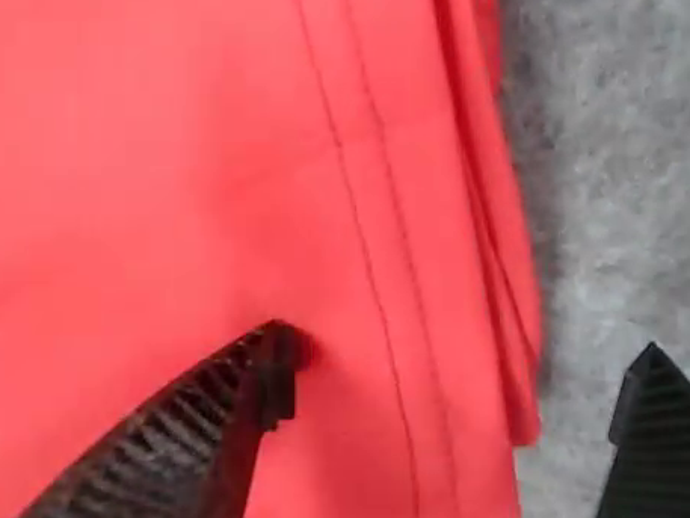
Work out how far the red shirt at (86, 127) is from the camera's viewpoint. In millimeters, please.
114 mm

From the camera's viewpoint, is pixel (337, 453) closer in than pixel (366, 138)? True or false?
false

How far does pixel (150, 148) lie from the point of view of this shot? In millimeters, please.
115 mm

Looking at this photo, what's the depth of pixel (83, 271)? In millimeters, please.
126 mm

